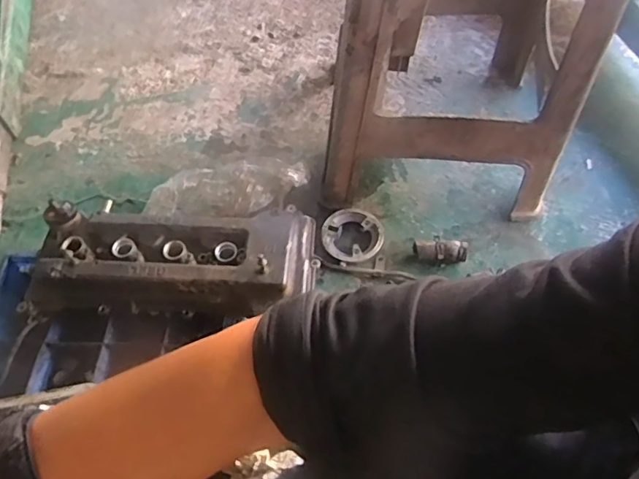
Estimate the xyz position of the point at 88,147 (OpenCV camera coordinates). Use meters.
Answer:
(-0.519, -0.208, 1.185)

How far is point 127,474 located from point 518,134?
0.839 metres

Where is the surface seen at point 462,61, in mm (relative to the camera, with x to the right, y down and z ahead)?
(356, -443, 1312)

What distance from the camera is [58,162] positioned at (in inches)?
46.13

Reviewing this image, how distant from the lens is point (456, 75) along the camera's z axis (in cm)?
129.4

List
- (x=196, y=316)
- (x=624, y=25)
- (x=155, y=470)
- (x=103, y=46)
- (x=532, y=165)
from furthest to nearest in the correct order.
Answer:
1. (x=103, y=46)
2. (x=624, y=25)
3. (x=532, y=165)
4. (x=196, y=316)
5. (x=155, y=470)

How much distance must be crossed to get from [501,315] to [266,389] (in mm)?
114

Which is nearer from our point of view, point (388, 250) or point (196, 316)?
point (196, 316)

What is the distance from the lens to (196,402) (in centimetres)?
25.1

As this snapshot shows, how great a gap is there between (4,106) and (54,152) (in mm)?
133

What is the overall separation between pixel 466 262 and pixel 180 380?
2.753 ft

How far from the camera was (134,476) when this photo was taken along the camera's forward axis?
25.6cm

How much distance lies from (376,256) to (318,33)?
68.7cm

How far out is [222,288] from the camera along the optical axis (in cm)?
82.0

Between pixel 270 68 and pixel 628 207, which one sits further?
pixel 270 68

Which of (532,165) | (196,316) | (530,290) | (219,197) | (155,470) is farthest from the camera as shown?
(219,197)

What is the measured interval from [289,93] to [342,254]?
480 mm

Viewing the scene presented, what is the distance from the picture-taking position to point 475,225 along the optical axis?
3.488 feet

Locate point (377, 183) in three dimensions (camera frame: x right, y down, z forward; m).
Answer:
(0.126, -0.120, 1.133)

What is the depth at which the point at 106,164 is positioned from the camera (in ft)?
3.821

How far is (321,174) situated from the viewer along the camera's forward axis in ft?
3.753

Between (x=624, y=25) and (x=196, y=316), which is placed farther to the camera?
(x=624, y=25)

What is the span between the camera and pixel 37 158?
1.181m
